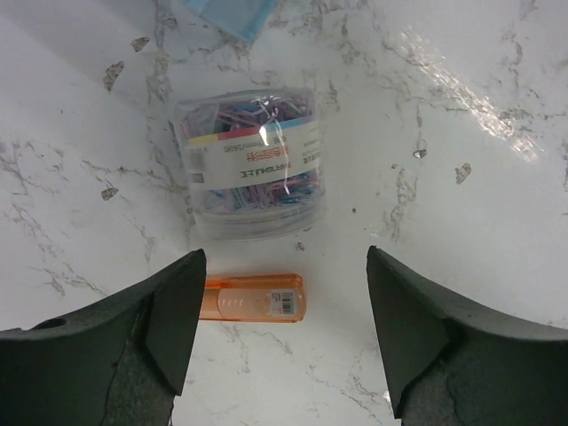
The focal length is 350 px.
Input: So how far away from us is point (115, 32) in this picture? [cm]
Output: 17 cm
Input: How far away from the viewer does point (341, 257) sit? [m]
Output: 0.20 m
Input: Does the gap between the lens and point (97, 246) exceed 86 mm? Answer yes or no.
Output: yes
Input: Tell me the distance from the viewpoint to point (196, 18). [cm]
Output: 16 cm
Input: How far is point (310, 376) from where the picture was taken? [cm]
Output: 22 cm
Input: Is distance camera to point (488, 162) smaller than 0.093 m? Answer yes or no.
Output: no
